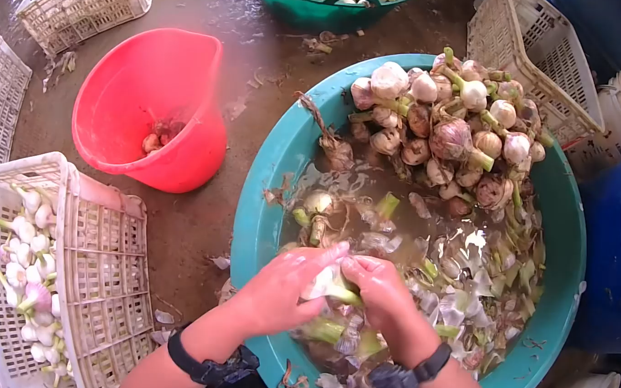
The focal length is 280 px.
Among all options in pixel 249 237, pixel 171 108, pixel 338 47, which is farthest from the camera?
pixel 338 47

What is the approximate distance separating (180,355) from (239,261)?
0.152 meters

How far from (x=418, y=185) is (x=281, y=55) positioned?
0.492 m

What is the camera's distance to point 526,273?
1.594 ft

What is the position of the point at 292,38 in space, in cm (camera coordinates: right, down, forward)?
(-5.2, -44.4, 71.3)

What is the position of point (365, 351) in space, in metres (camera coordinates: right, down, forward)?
(0.097, 0.285, 0.438)

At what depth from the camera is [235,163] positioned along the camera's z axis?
60.1 centimetres

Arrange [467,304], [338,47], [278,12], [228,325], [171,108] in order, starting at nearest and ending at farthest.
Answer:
1. [228,325]
2. [467,304]
3. [171,108]
4. [278,12]
5. [338,47]

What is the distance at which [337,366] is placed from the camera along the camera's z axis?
427 millimetres

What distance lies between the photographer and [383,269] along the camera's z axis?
34.1 cm

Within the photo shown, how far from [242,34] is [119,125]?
0.436 m

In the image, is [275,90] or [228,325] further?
[275,90]

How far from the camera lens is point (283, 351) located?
36.1 cm

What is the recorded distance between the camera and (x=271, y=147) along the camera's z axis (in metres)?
0.403

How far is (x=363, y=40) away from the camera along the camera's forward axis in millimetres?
732

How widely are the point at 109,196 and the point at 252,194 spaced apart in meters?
0.289

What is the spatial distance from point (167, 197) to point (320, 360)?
0.465 metres

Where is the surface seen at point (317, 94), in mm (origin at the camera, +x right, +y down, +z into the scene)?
(12, -159, 430)

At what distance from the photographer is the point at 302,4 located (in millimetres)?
580

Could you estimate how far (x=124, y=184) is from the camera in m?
0.575

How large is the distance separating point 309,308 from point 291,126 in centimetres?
25.9

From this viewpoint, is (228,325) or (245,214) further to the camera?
(245,214)

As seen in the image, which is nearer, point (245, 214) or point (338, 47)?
point (245, 214)
